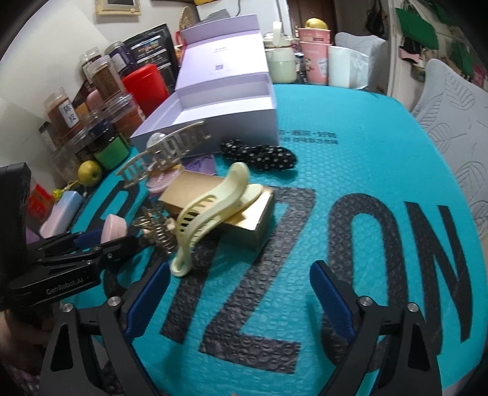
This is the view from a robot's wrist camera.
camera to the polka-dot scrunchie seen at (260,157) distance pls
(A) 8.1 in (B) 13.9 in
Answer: (A)
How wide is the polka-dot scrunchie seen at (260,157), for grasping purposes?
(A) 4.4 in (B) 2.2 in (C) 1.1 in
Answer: (C)
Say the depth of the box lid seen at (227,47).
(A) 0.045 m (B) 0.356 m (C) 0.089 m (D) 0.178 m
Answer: (B)
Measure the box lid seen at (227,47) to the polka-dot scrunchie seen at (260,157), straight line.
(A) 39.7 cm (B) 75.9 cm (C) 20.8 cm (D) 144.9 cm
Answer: (A)
